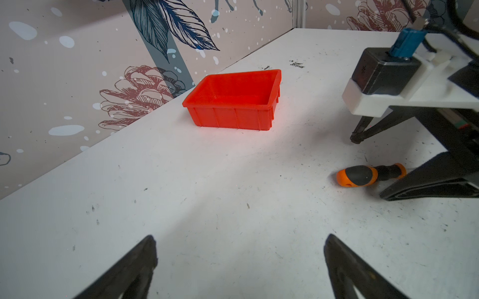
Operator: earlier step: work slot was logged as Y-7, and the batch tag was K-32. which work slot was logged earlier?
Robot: the work slot logged earlier was Y-7.
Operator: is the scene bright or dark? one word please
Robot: bright
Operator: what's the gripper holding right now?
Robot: the gripper isn't holding anything.
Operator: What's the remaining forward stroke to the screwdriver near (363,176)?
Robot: 0.111m
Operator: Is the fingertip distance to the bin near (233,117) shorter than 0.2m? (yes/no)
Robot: no
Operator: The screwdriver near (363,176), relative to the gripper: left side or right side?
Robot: right
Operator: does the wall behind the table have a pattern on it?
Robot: yes, the wall has a leaf and flower pattern.
